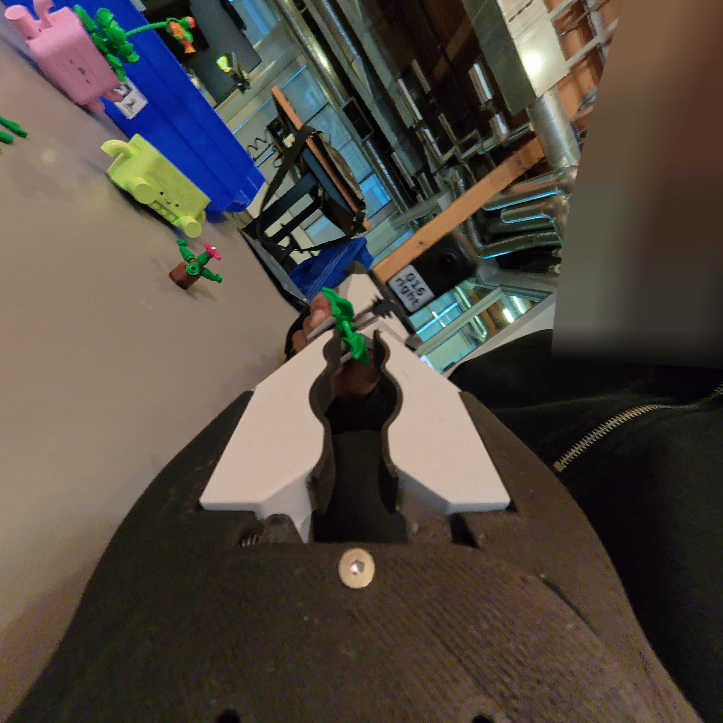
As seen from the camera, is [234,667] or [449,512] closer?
[234,667]

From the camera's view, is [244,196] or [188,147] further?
[244,196]

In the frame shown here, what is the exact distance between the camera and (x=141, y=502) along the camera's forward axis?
2.52 inches

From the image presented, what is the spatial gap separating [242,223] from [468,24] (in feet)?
11.192

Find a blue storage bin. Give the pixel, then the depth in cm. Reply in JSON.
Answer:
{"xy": [176, 117], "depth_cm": 36.3}

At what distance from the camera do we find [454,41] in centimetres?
306.4

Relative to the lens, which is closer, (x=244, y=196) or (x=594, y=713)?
(x=594, y=713)

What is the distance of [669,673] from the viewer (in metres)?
0.116

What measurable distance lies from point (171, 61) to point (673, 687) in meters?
0.544

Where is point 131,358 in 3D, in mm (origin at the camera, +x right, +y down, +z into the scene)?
(-107, -1, 141)

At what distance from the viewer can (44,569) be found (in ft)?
0.241

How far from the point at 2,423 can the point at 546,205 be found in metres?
3.178

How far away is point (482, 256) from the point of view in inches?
156.24

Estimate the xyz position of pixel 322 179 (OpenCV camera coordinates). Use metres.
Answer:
(-0.200, -0.944, 1.573)

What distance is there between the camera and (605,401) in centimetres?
21.8

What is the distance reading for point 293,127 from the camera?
1505 millimetres

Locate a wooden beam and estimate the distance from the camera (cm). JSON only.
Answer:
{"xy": [461, 207], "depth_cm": 279.5}

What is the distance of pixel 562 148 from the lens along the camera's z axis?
2.316 m

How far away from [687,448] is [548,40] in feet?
10.001
